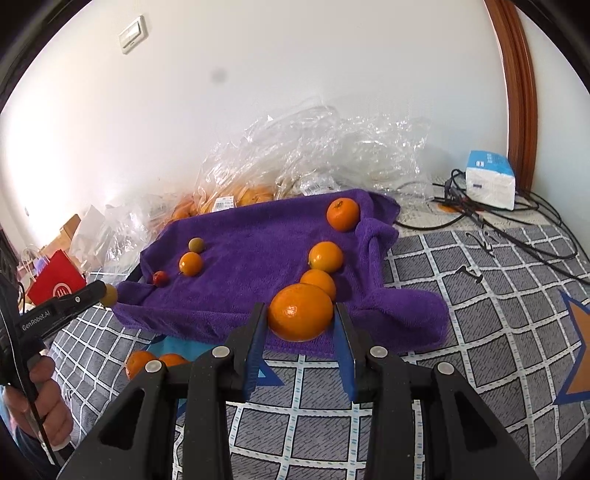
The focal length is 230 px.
the surface at 367,329 vs the surface at 166,222 nearer	The surface at 367,329
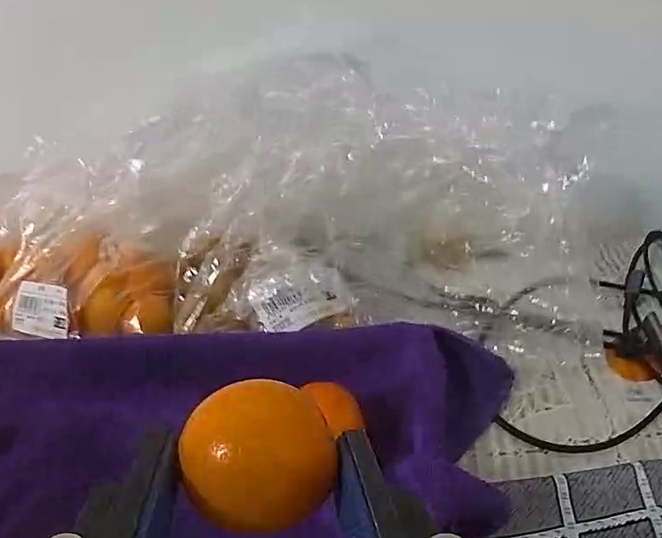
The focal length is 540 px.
the surface at 496,118 vs the surface at 377,71 nearer	The surface at 496,118
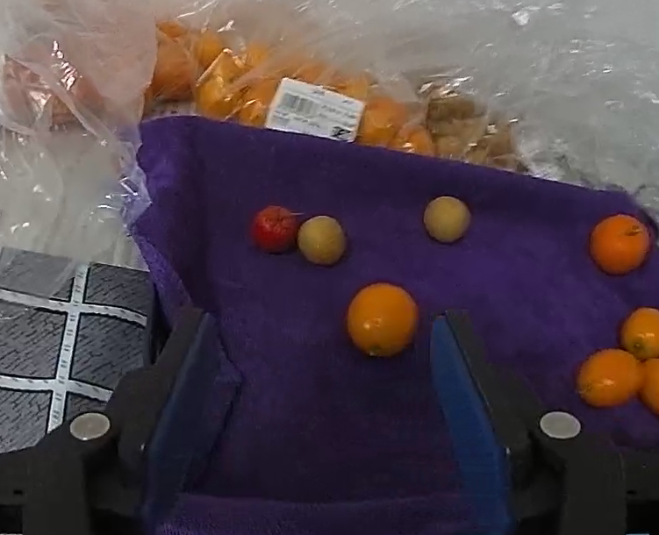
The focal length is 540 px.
the surface at 90,91 vs the surface at 594,253 nearer	The surface at 90,91
